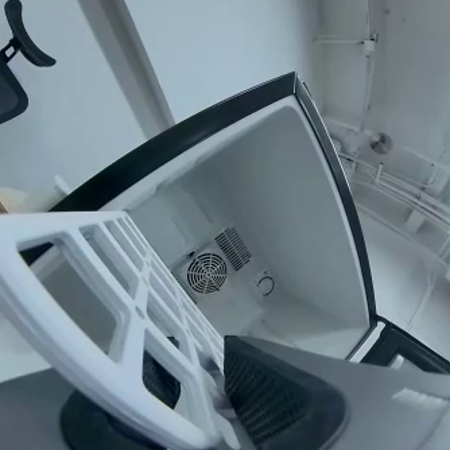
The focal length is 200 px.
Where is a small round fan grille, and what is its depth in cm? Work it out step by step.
Position in the image: (206, 271)
Edge pixels: (207, 253), (207, 293)
Size in pixels = 293 - 253 = 40 px
Real size ≈ 7.7 cm
Distance from the camera = focal length × real size / size in pixels = 200 × 7.7 / 40 = 38.5 cm
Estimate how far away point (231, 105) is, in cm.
14.4
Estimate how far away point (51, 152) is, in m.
0.803
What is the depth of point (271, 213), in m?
0.310
